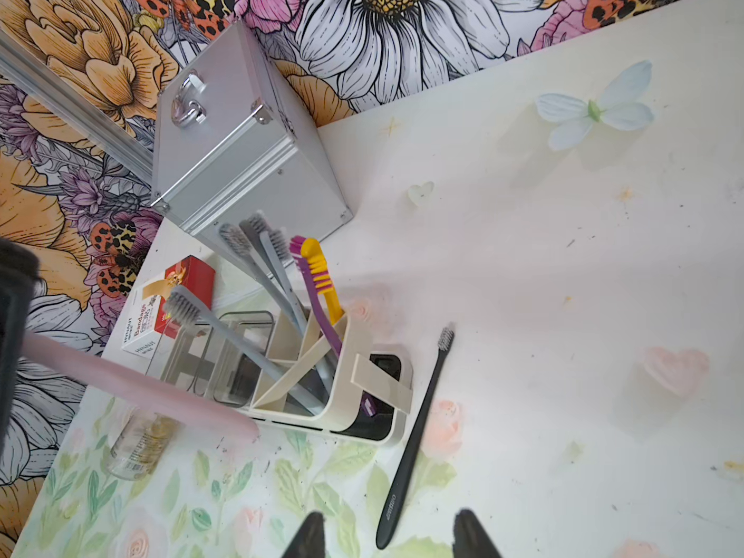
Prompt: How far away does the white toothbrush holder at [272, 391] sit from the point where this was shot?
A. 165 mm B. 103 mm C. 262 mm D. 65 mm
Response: C

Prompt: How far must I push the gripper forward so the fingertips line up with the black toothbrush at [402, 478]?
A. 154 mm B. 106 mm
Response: A

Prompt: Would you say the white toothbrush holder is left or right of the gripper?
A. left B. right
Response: A

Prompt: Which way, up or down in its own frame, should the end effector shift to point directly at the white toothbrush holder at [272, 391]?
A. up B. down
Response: B

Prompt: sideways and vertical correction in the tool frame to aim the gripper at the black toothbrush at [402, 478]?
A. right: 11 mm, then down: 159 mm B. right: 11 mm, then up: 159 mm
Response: A

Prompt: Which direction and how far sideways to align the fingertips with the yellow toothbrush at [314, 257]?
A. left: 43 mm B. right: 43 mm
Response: A

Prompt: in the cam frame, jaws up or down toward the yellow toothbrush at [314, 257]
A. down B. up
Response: B

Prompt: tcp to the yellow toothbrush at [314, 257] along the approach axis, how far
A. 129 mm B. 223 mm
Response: A

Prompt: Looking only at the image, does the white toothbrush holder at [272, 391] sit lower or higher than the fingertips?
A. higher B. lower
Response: A

